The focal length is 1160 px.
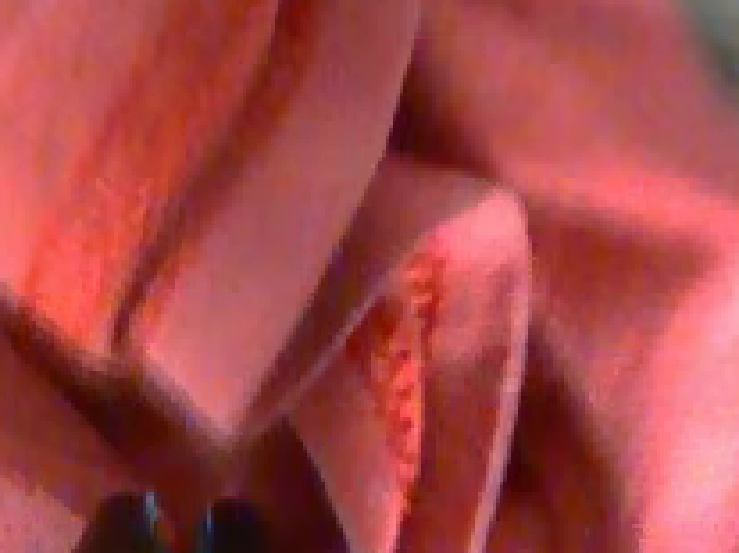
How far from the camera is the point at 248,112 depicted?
0.346 ft

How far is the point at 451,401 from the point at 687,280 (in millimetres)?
25

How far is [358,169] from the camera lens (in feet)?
0.349

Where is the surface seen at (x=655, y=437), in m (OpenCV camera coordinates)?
(0.026, 0.014, 0.116)

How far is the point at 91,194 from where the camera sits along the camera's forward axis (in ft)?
0.339

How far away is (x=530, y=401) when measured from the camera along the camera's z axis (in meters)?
0.119

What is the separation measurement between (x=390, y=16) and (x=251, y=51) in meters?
0.014

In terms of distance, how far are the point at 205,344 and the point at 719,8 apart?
6.3 centimetres

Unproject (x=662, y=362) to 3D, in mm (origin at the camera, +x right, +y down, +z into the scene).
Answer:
(27, 7, 116)

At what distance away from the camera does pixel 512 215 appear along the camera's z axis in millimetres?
112

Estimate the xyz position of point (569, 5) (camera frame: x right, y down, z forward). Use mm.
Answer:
(19, -27, 116)

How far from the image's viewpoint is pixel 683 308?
11.5 centimetres

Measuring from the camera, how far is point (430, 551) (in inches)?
4.54

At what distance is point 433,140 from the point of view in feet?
0.374

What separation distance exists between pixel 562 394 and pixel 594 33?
3.5 cm

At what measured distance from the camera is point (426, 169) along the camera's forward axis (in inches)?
4.44
